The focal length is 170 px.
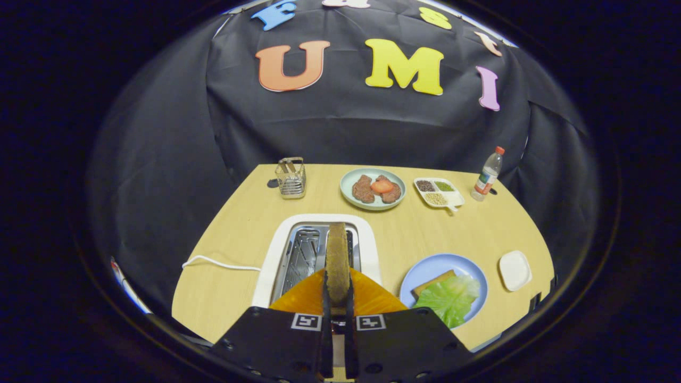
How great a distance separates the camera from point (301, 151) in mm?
717

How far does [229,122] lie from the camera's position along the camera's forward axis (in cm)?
56.7

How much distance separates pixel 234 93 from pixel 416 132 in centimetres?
84.8

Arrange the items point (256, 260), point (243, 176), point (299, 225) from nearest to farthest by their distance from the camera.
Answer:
point (299, 225) < point (256, 260) < point (243, 176)

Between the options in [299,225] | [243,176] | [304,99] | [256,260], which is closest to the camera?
[299,225]

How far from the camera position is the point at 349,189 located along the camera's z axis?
20.43 inches

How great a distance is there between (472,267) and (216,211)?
100.4 centimetres

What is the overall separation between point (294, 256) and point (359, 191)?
0.351m

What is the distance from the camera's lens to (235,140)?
0.631 m

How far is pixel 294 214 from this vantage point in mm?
434

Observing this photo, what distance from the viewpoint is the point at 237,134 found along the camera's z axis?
0.619 metres

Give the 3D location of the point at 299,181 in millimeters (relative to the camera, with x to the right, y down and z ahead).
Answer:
(-124, -42, 456)

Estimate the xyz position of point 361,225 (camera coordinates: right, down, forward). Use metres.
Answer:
(0.019, 0.042, 0.201)

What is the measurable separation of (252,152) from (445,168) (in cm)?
97.3

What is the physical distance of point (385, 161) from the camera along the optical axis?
776 millimetres

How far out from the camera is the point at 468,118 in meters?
0.600

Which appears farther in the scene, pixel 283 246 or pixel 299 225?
pixel 299 225

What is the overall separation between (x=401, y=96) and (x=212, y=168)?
0.920 m

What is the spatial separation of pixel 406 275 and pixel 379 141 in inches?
24.75

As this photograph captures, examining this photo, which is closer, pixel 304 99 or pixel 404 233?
pixel 404 233

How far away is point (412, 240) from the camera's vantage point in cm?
37.2

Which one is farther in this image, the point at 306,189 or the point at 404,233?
the point at 306,189

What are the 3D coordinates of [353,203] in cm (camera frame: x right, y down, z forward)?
(2.0, 2.6, 46.2)
